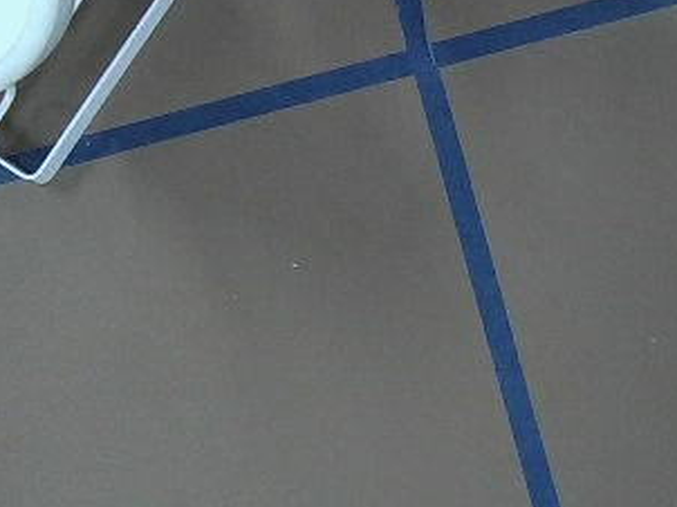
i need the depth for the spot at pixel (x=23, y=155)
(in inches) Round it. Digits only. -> 16
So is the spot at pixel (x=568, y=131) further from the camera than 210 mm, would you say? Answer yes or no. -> yes
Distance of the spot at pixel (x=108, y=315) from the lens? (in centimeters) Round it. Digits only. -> 40
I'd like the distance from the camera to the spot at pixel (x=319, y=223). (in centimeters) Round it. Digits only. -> 39
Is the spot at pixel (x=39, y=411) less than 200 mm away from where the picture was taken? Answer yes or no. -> no
